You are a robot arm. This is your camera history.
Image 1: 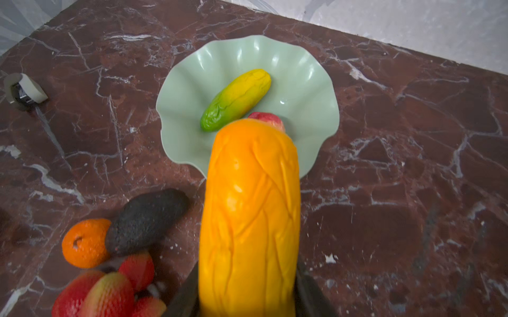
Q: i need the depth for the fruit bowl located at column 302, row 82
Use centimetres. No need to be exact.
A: 26 centimetres.
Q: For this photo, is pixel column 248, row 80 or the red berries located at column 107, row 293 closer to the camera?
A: The red berries located at column 107, row 293.
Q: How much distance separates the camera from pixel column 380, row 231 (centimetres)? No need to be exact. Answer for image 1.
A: 22 centimetres.
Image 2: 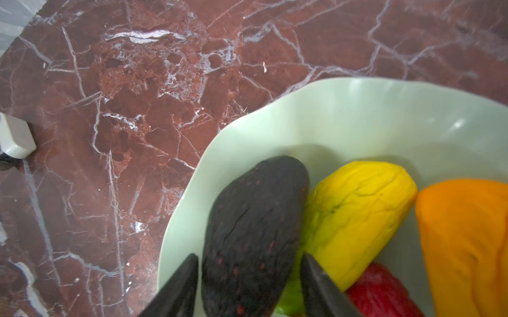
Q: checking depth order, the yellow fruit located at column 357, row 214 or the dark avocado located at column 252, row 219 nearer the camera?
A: The dark avocado.
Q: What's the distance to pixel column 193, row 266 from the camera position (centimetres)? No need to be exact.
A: 8 centimetres.
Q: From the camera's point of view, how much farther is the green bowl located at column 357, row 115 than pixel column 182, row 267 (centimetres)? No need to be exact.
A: 3 centimetres.
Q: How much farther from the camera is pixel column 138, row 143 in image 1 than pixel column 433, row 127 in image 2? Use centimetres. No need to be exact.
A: 17 centimetres.
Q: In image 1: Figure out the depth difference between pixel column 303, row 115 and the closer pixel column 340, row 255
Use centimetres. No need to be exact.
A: 4 centimetres.
